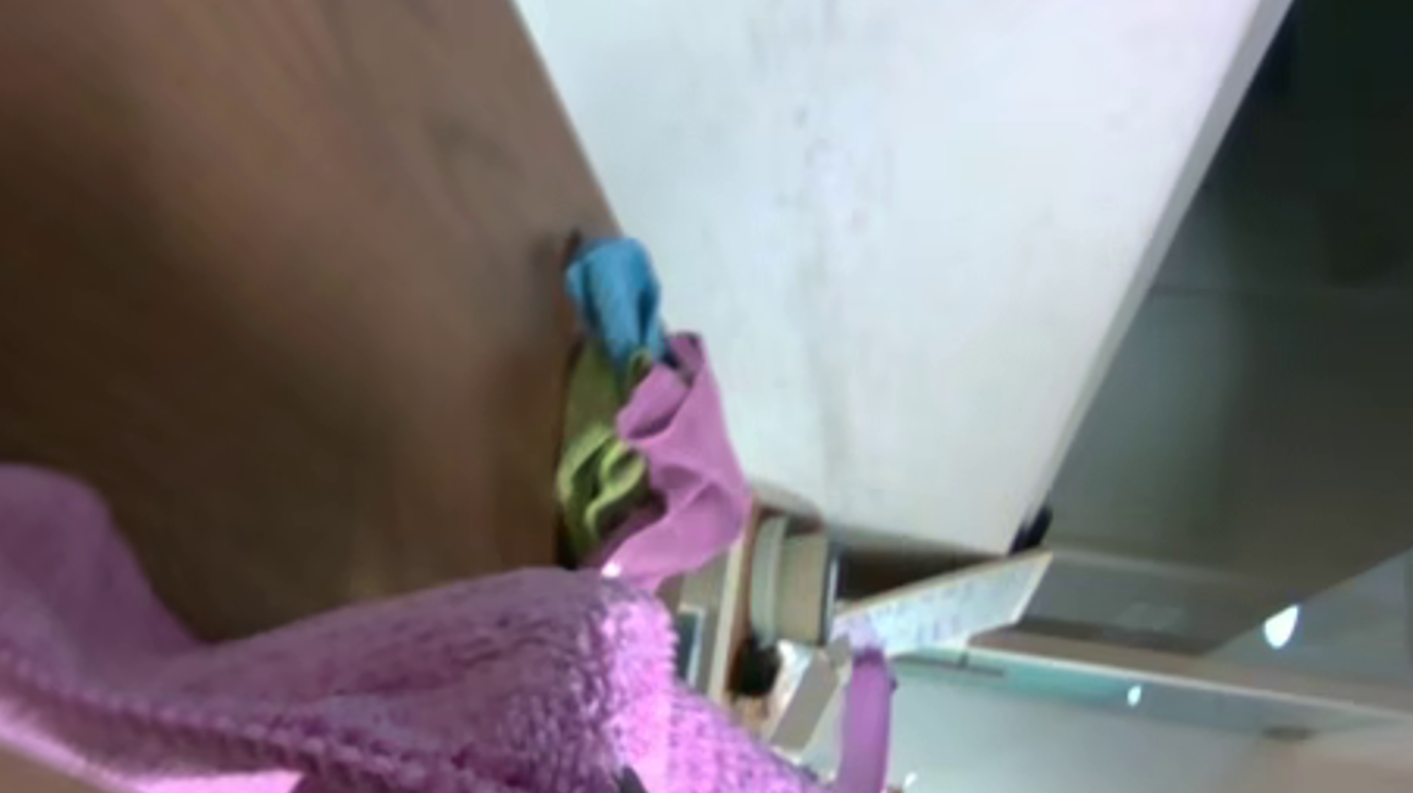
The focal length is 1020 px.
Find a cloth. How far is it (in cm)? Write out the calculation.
Position in the image: (609, 277)
Endpoints: (604, 239), (629, 365)
Span in the image = √((629 − 604)² + (365 − 239)²) = 128 px
Real span ≈ 8.2 cm
Distance = focal length × real span / span in the image = 1020 × 8.2 / 128 = 65.3 cm
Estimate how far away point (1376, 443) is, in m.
1.171
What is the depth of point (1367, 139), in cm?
70.8
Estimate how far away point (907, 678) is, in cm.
316.3
